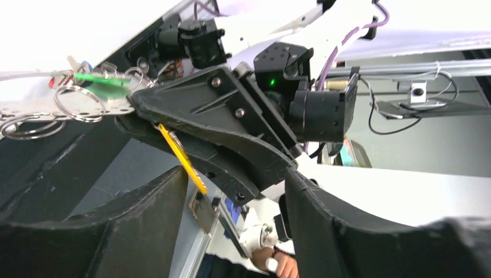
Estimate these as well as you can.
1. Tell me whether the yellow tag sits left of the fingers. Write 1 for yes and 0 for no.
1
2. In this picture, how far from the camera is the yellow tag? (in millimetres) Number only.
152
